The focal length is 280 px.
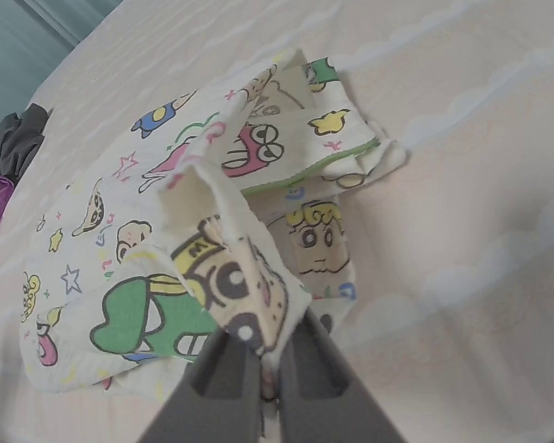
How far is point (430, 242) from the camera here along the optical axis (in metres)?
0.120

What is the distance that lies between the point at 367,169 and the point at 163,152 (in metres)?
0.127

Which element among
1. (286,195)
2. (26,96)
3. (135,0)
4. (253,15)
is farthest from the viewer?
(26,96)

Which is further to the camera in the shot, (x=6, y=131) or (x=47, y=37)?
(x=47, y=37)

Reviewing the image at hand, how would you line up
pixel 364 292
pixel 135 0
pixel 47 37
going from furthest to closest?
pixel 47 37 → pixel 135 0 → pixel 364 292

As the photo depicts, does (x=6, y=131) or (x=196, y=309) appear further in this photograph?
(x=6, y=131)

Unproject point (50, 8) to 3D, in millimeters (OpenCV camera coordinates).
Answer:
(-1241, -1060, 934)

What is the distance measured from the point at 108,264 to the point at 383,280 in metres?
0.154

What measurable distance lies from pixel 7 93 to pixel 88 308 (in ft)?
7.112

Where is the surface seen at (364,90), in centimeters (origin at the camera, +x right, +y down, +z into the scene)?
(5.7, -8.0, 16.1)

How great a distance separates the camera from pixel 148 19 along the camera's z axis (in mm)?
488

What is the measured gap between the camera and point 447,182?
4.84 inches

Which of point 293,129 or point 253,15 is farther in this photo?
point 253,15

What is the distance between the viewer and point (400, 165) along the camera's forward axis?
13.7 centimetres

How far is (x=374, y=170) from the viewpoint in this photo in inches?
5.41

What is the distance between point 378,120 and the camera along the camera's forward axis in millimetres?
150

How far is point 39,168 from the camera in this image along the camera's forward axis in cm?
43.1

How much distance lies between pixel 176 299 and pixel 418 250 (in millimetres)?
113

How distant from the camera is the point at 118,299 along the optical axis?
0.145 metres

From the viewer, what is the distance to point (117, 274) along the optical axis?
14.9cm

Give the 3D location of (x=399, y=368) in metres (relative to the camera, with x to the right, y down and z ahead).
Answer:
(0.050, 0.062, 0.110)

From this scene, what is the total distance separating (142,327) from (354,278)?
107 mm

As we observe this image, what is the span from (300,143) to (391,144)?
0.047 metres
